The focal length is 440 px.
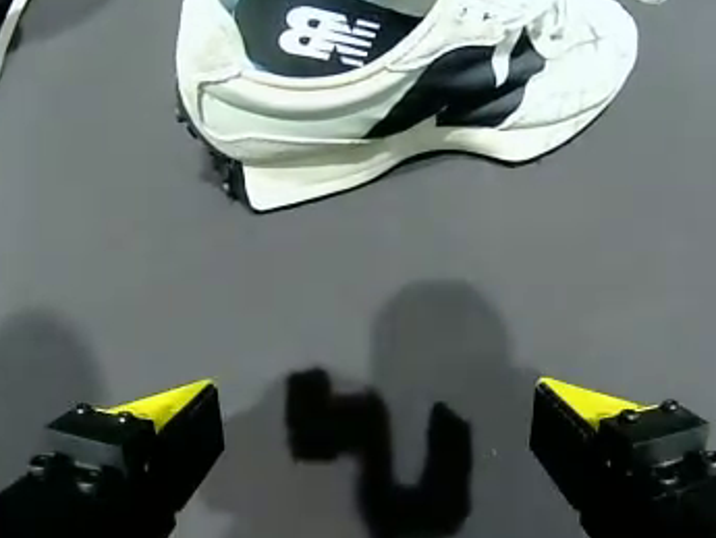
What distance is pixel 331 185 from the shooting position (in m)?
0.238

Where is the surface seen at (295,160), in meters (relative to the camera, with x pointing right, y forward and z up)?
(-0.032, 0.217, 0.054)

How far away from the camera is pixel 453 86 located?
18.4 cm

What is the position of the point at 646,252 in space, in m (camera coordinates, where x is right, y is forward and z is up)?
(0.179, 0.231, 0.007)

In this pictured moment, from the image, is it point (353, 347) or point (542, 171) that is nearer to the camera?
point (353, 347)

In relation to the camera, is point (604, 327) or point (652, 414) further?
point (604, 327)

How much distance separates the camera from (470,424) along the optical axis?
0.692 ft

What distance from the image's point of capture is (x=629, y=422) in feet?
0.240

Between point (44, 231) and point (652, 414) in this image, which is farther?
point (44, 231)

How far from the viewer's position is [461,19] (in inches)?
6.07

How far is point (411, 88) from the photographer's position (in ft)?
0.576

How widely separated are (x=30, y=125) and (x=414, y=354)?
0.343 metres

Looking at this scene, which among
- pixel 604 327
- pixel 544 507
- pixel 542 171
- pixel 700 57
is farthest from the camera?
pixel 700 57

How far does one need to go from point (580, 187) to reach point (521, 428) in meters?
0.148

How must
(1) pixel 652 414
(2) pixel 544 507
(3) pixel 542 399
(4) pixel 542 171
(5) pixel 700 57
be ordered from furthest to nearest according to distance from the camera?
1. (5) pixel 700 57
2. (4) pixel 542 171
3. (2) pixel 544 507
4. (3) pixel 542 399
5. (1) pixel 652 414

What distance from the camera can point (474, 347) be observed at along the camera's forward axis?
22.2cm

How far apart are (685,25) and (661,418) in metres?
0.424

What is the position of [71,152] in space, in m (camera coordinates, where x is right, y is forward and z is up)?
(-0.210, 0.264, 0.079)

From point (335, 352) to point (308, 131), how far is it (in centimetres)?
11.0

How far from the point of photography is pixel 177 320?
0.230 metres

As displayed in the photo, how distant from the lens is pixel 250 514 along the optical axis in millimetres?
201

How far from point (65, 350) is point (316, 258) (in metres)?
0.170

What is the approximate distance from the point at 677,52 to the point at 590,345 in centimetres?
28.2
